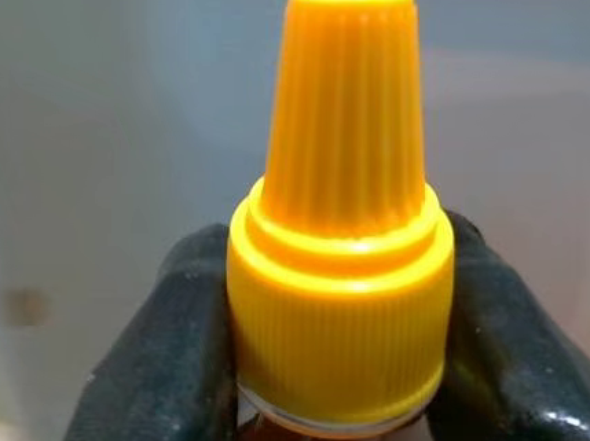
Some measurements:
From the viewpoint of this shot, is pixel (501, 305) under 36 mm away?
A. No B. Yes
A
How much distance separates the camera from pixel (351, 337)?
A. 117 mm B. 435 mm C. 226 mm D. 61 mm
D
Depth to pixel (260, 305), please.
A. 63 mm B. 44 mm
A
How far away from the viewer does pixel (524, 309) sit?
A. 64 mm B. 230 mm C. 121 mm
A
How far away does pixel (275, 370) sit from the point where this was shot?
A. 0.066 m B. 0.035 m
A
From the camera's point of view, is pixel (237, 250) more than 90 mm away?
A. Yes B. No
B
